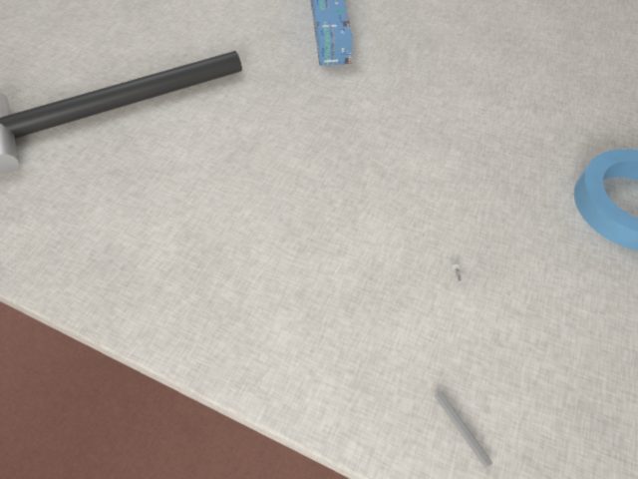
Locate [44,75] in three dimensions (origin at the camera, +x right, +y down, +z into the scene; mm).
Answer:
(-344, -205, 587)

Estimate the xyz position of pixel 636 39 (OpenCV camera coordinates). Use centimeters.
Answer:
(42.2, -26.6, 62.3)

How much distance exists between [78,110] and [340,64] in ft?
1.033

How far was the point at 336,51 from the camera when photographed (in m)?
0.579

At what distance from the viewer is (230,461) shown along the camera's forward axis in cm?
120.4

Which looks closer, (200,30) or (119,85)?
(119,85)

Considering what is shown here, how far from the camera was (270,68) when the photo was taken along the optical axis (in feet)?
1.944

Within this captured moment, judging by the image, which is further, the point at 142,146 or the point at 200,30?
the point at 200,30

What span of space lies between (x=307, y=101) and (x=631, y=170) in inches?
13.98

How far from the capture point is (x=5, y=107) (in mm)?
526

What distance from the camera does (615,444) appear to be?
34.5cm

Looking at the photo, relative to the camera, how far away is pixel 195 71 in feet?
1.821

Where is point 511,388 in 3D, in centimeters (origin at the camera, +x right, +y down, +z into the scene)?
(15.2, 11.7, 36.8)

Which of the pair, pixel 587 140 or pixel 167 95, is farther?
pixel 167 95

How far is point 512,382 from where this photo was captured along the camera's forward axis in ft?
1.217

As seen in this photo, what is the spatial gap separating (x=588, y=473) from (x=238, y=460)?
40.87 inches

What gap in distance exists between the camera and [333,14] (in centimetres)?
59.3

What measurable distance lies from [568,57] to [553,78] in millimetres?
52

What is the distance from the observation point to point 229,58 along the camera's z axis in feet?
1.854

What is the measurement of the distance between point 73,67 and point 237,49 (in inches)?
8.23

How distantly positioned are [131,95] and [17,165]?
0.141 metres
